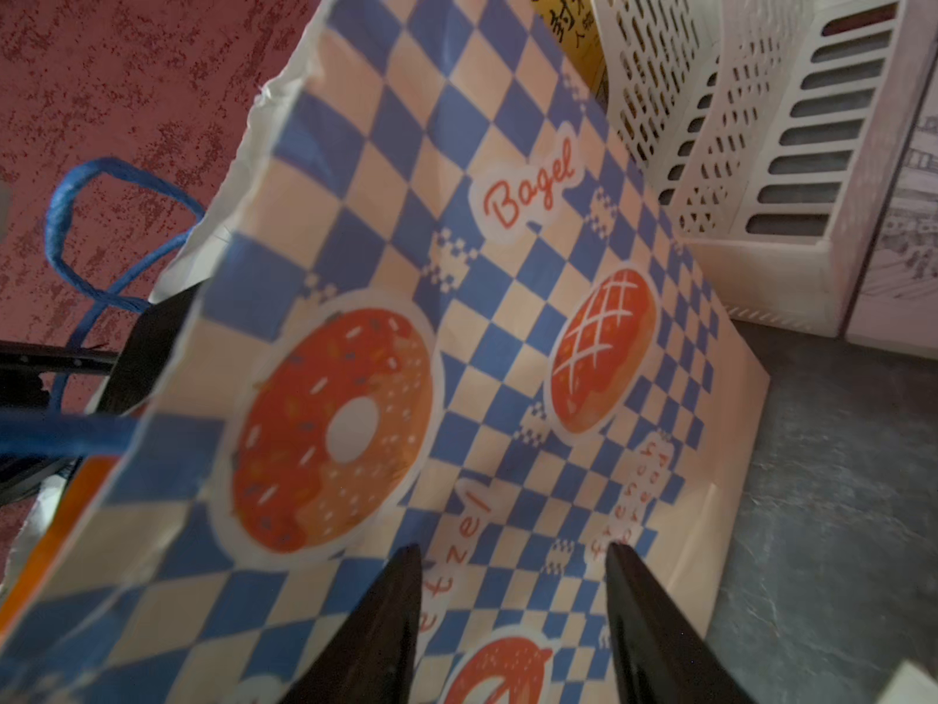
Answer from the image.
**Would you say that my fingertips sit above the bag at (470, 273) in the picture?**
No.

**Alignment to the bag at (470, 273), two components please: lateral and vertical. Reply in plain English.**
Aligning the claw with the bag at (470, 273) in the gripper frame takes 0.010 m to the left and 0.061 m up.

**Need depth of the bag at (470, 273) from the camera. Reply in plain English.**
The bag at (470, 273) is at a depth of 0.092 m.

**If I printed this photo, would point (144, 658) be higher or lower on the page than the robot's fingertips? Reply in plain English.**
In the photo, point (144, 658) appears lower than the robot's fingertips.

